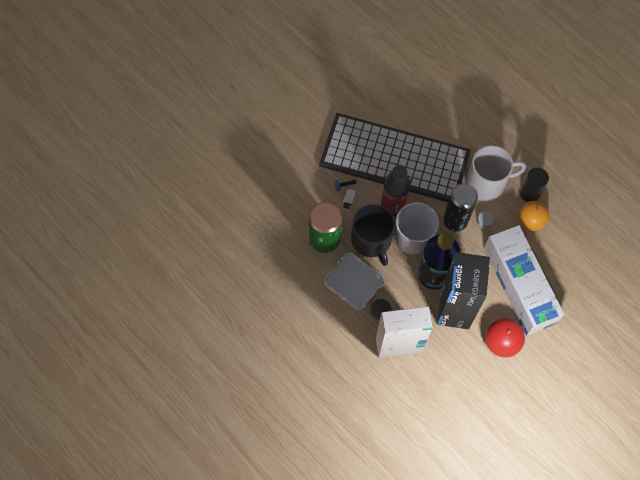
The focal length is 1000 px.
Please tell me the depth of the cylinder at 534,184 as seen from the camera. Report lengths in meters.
2.03

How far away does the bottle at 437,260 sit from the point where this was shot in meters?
1.90

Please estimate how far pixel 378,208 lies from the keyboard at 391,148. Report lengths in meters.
0.17

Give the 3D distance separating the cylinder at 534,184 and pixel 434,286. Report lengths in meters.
0.29

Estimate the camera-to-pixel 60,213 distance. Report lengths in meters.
2.09

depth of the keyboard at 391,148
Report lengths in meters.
2.13

